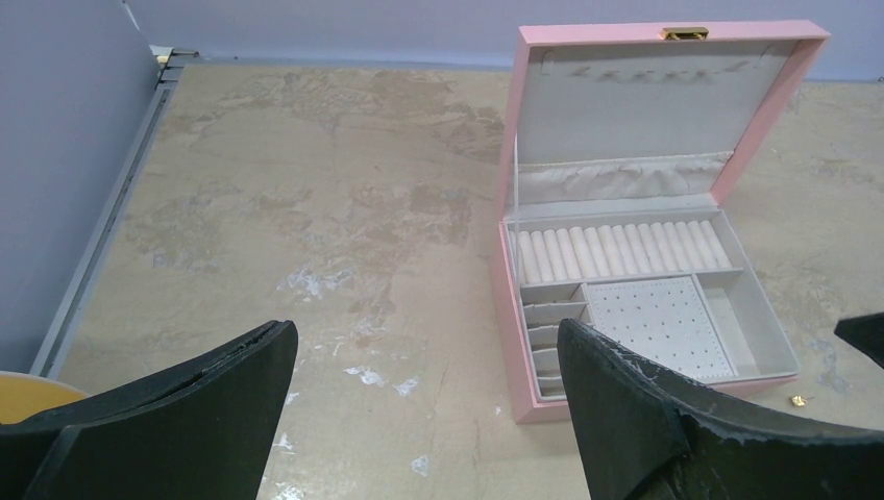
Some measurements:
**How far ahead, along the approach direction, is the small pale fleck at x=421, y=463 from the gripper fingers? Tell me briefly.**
4.7 cm in the pointing direction.

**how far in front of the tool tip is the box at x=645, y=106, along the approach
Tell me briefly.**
Close to 25.5 cm.

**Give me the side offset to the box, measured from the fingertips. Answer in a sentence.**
That's 17.0 cm right.

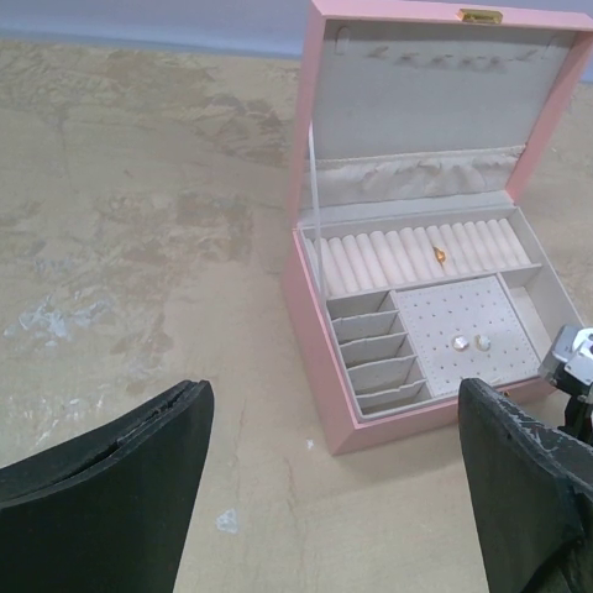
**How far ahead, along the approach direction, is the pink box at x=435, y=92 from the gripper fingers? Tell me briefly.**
30.7 cm in the pointing direction.

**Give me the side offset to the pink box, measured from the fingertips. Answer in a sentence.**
That's 6.4 cm right.

